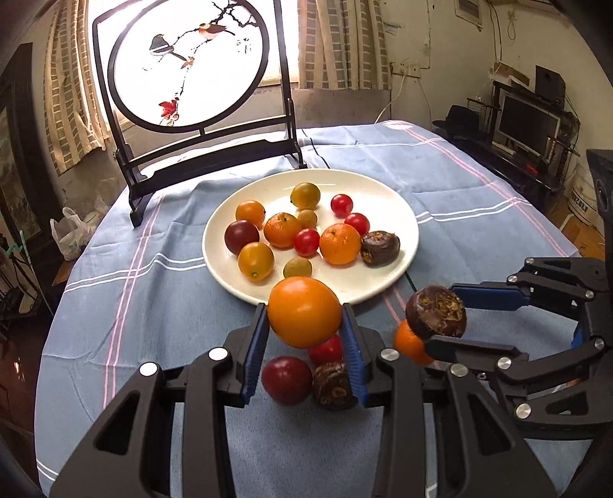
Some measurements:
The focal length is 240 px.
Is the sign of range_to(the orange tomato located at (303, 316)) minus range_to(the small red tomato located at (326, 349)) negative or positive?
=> negative
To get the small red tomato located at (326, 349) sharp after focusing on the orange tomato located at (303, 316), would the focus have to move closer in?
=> no
